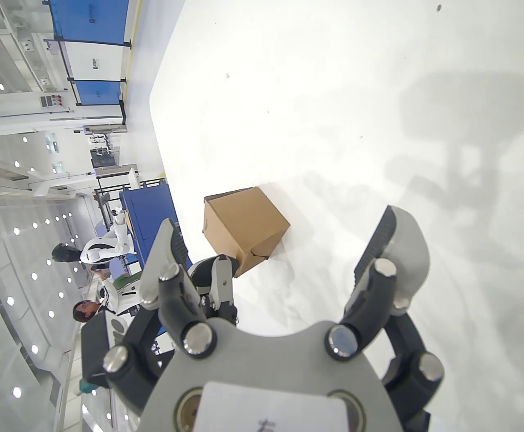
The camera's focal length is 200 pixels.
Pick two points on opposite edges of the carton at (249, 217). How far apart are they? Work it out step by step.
True size ≈ 10.1 cm
Edges: (211, 246), (271, 202)
Size in pixels = √((271 - 211)² + (246 - 202)²) = 74 px
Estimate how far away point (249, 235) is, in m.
0.233
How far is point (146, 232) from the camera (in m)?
1.194
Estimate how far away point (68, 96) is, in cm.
387.1
